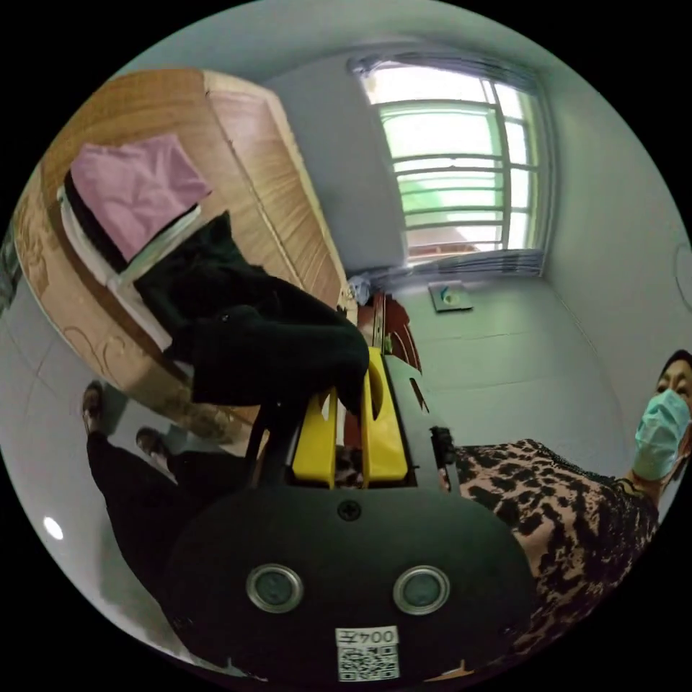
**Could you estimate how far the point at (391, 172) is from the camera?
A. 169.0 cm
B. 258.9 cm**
A.

